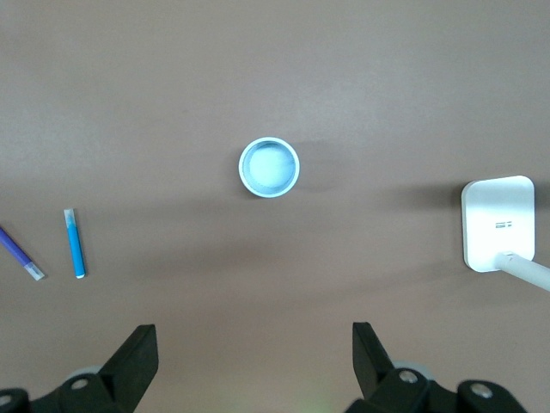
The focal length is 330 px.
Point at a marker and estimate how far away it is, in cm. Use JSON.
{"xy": [70, 212], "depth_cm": 60.6}
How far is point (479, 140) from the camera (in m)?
0.575
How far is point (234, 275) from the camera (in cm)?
62.6
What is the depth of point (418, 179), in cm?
58.9
